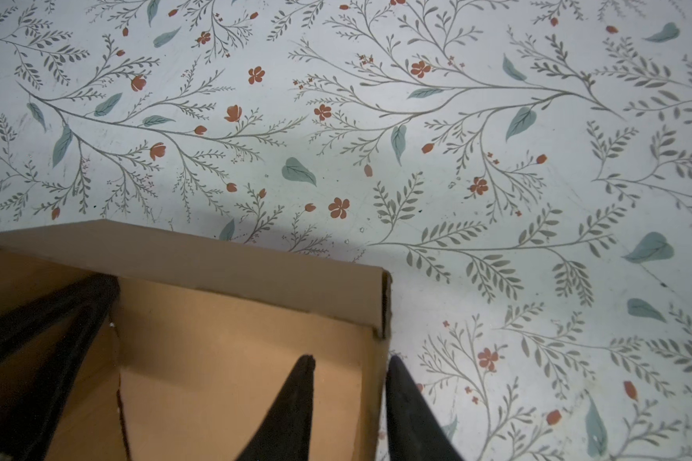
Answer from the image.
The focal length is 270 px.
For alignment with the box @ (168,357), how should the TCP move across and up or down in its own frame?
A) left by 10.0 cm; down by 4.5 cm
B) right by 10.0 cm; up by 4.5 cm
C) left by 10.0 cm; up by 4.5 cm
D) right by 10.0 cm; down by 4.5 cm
A
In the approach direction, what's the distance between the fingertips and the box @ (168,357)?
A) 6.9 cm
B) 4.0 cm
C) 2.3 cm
B
